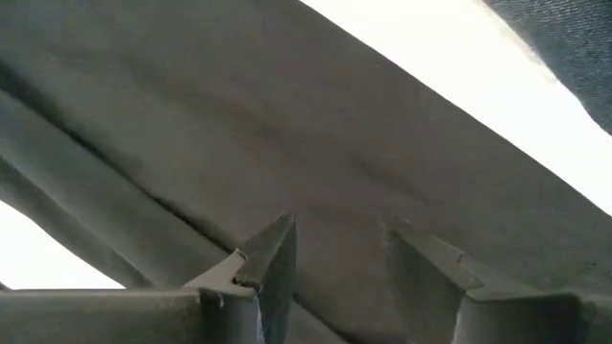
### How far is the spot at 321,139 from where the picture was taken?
16.8 centimeters

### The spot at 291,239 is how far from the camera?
8.9 centimeters

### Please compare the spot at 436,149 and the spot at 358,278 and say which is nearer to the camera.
The spot at 436,149

